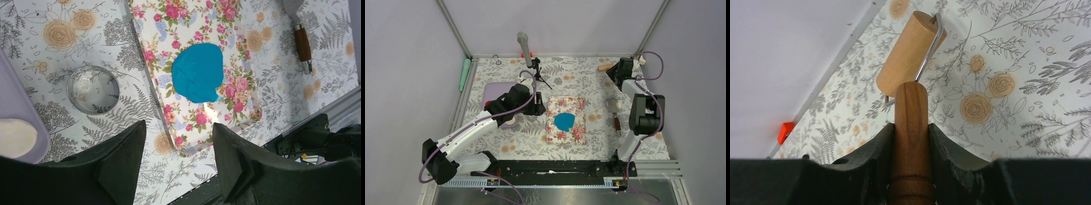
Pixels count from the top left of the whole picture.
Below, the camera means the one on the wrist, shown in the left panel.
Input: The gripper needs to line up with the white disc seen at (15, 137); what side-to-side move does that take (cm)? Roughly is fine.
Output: 22cm to the left
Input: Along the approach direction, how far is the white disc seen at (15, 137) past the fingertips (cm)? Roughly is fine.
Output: 4cm
